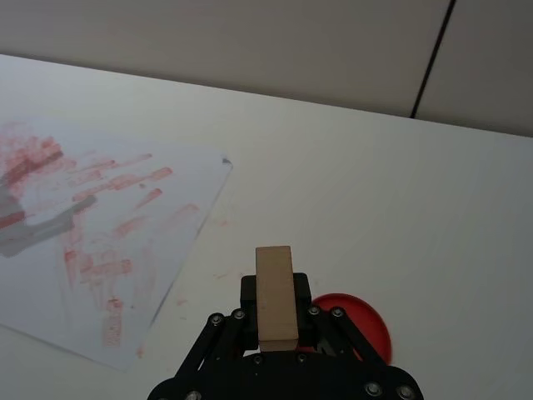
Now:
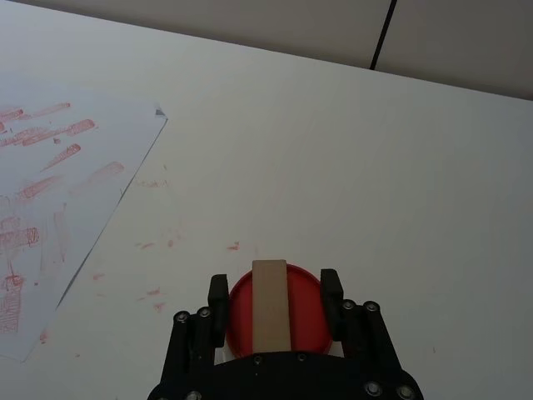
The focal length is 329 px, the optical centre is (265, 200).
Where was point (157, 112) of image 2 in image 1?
[224, 161]
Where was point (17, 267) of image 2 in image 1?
[116, 292]
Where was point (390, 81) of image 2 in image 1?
[431, 127]
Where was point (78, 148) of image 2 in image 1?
[160, 192]
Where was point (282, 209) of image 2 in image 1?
[337, 245]
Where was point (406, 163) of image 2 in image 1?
[450, 203]
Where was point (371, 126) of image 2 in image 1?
[415, 169]
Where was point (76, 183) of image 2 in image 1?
[159, 222]
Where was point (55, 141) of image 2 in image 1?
[141, 186]
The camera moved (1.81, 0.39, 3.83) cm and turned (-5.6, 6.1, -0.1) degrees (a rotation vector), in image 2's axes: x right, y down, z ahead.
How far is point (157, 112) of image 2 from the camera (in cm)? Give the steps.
Same point in image 1: (224, 161)
Lens distortion: small
With the camera's turn undone = (224, 161) rotated by (5.6, -6.1, 0.1) degrees = (187, 127)
Disparity in x = 187 - 157 = 30 px
Pixels from centre = 187 - 265 = -78 px
Depth = (focal length · move right - pixels from centre · move ahead) / disparity = (329 · 1.81 - (-78) · 3.83) / 30 = (595.49 - (-298.74)) / 30 = 894.23 / 30 = 29.8 cm
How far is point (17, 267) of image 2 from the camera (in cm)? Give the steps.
Same point in image 1: (116, 292)
Lens distortion: small
With the camera's turn undone = (116, 292) rotated by (5.6, -6.1, 0.1) degrees = (75, 262)
Disparity in x = 75 - 17 = 58 px
Pixels from centre = 75 - 265 = -190 px
Depth = (focal length · move right - pixels from centre · move ahead) / disparity = (329 · 1.81 - (-190) · 3.83) / 58 = (595.49 - (-727.7)) / 58 = 1323.19 / 58 = 22.8 cm
